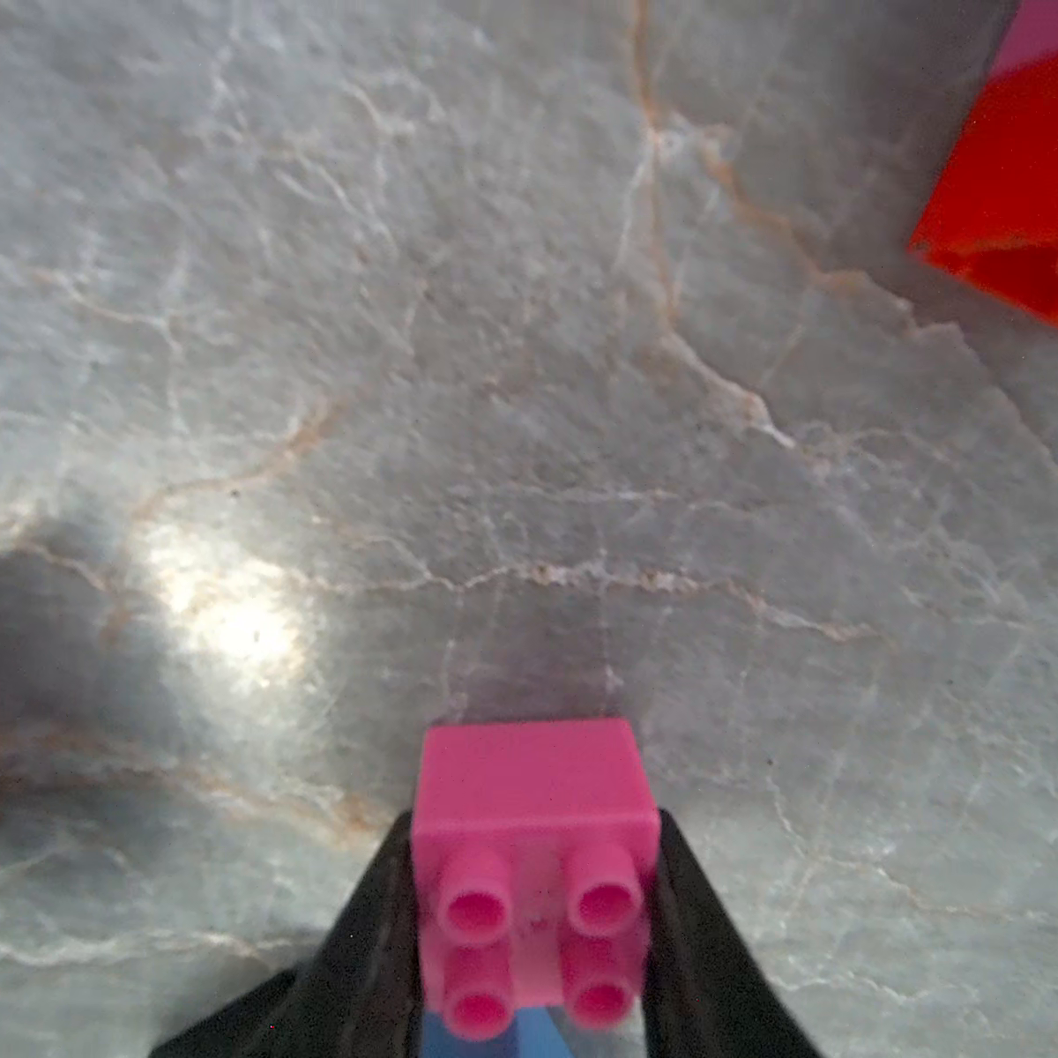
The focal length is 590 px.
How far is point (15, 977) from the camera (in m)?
0.10
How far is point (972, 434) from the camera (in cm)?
8.5
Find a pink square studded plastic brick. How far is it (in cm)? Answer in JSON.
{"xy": [535, 831], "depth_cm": 7.6}
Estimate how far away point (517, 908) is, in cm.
7.9
